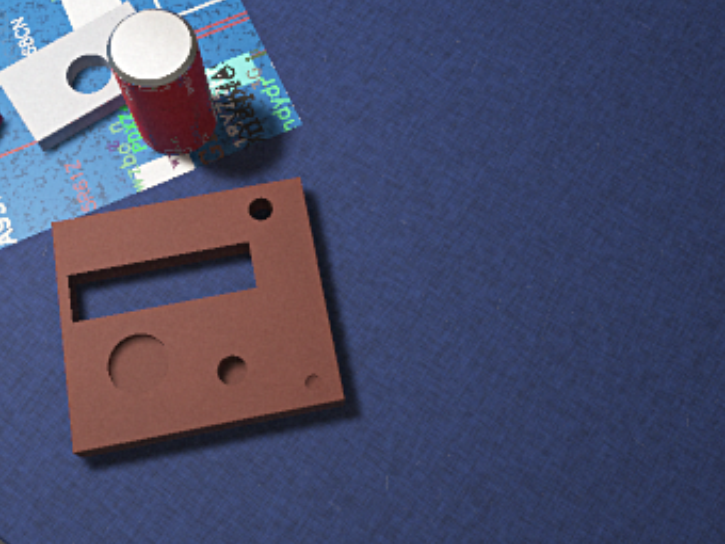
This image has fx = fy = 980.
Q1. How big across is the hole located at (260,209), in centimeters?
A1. 2 centimeters

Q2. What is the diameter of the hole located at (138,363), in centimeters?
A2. 5 centimeters

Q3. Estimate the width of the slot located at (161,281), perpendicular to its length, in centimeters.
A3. 4 centimeters

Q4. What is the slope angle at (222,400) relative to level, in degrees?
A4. 0°

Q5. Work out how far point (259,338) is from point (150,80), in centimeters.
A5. 20 centimeters

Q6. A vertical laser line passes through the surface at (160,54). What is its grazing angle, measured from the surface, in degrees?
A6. 90°

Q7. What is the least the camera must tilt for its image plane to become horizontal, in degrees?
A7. 19°

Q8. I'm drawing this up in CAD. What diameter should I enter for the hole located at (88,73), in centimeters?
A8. 4 centimeters

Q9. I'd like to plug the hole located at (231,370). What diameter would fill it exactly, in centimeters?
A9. 2 centimeters

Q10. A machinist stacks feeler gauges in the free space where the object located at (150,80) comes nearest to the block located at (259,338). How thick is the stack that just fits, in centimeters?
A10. 5 centimeters

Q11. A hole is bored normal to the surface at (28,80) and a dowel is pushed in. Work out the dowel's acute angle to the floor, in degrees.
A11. 90°

